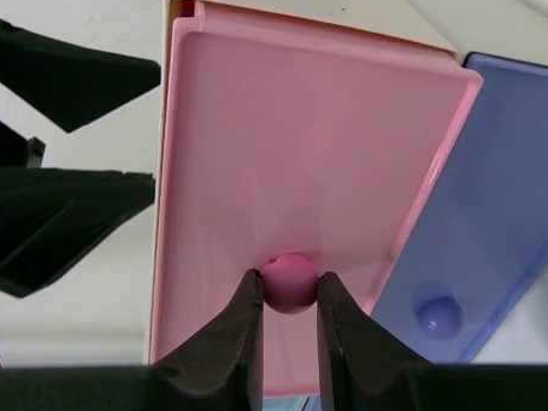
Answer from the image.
the point at (x=10, y=19) distance from lens - 513mm
range delta the point at (x=498, y=5) minus the point at (x=318, y=170) - 65mm
depth difference (the point at (x=62, y=212) farther than the point at (x=352, y=101)) - 95mm
distance from camera to the point at (x=198, y=9) - 108mm
line length the point at (x=198, y=9) to the point at (x=352, y=101) - 42mm
the point at (x=413, y=53) depth - 118mm
